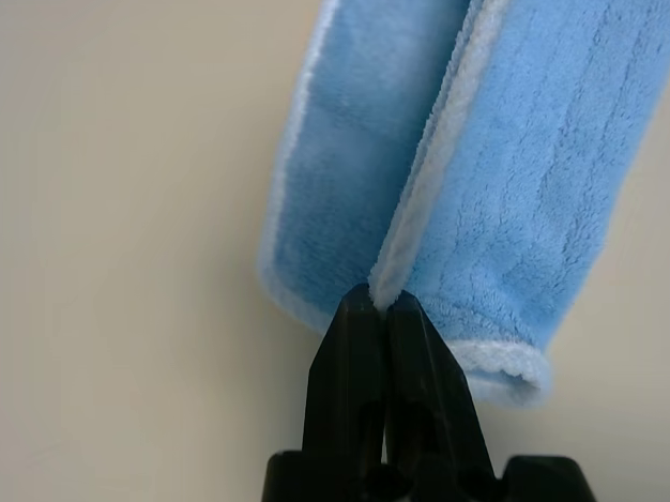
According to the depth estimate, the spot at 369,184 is 14 centimeters from the camera.
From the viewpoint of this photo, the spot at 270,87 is 19 centimeters away.
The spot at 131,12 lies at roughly 21 centimeters from the camera.
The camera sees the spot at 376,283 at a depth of 11 centimeters.
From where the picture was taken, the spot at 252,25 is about 19 centimeters away.
